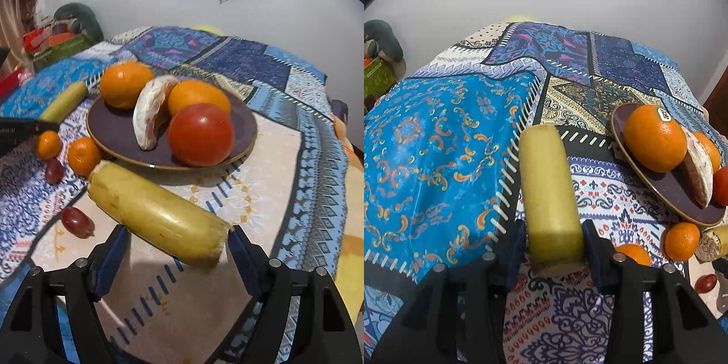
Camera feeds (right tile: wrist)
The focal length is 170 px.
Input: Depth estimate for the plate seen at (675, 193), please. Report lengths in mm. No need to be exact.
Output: 140 millimeters.
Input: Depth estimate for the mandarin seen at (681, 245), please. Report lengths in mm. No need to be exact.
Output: 99 millimeters.
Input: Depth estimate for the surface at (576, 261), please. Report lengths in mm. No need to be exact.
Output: 93 millimeters.
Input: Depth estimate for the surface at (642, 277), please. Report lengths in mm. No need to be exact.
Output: 59 millimeters.
